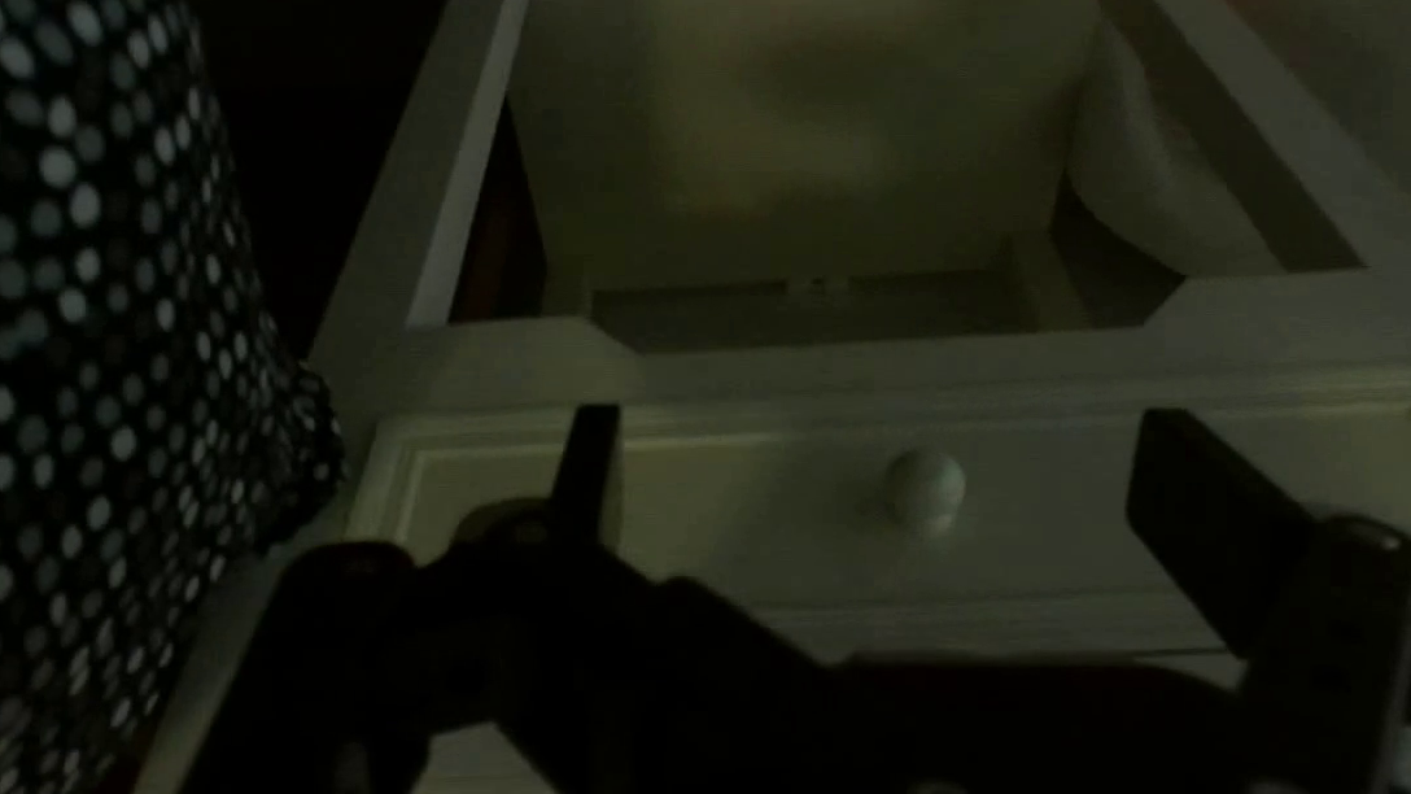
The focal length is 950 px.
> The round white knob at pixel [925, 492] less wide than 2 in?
yes
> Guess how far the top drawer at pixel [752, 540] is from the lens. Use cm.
23.8 cm
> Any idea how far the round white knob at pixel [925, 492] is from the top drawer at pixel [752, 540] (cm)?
4.4 cm
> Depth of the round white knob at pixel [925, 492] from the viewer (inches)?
8.9 in
